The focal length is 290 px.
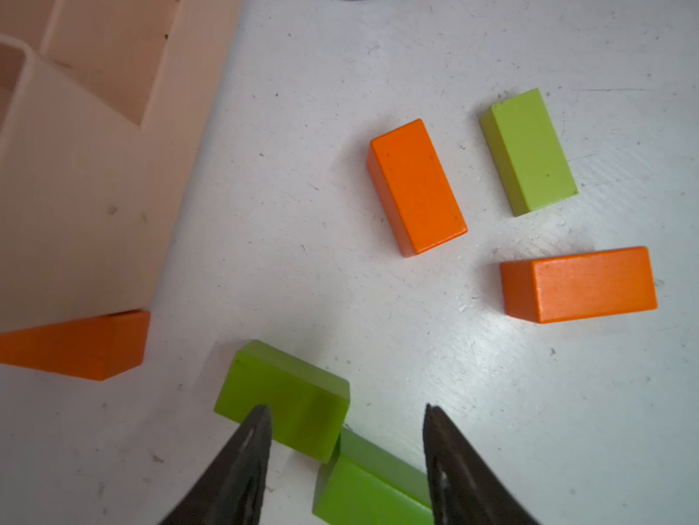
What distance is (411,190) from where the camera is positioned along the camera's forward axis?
146 millimetres

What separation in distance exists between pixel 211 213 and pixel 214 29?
0.092 metres

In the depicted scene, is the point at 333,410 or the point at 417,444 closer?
the point at 333,410

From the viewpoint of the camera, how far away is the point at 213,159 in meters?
0.175

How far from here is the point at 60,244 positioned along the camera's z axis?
103mm

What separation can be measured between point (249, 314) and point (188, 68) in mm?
125

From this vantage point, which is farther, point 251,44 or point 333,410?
point 251,44

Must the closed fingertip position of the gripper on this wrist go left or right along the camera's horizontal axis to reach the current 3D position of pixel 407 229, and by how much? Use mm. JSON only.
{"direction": "right", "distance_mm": 31}

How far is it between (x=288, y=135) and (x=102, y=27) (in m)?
0.092

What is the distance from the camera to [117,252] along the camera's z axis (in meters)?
0.131

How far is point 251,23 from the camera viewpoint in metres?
0.180

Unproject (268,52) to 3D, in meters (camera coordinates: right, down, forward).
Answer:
(-0.051, -0.122, 0.179)

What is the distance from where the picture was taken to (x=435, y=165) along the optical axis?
0.147 metres

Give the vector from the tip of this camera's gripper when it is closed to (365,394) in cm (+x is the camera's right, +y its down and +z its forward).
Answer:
(1.1, 2.2, 7.4)

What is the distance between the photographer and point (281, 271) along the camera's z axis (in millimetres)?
173

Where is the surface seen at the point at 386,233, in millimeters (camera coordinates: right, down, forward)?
(22, -16, 175)

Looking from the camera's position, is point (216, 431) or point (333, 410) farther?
point (216, 431)

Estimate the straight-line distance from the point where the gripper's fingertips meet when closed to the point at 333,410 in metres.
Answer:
0.048

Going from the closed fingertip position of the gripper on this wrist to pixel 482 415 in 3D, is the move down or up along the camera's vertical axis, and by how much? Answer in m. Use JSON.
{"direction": "down", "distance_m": 0.033}

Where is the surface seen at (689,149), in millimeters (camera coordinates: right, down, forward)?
(206, -64, 181)

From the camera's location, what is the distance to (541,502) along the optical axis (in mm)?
169

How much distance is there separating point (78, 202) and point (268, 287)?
9.1 cm

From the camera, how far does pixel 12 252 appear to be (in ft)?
0.292

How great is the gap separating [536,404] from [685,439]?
8.6cm

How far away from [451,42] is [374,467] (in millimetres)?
230
